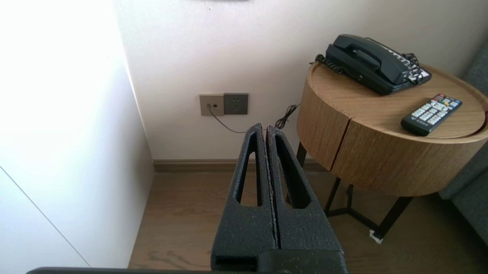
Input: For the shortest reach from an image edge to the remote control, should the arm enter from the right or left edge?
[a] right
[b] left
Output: [a]
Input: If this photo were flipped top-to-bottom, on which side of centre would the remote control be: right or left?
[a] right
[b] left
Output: [a]
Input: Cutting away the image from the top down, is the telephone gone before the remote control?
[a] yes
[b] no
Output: [a]
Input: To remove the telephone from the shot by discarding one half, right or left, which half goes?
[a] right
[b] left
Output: [a]
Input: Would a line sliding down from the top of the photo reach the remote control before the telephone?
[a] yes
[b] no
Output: [b]
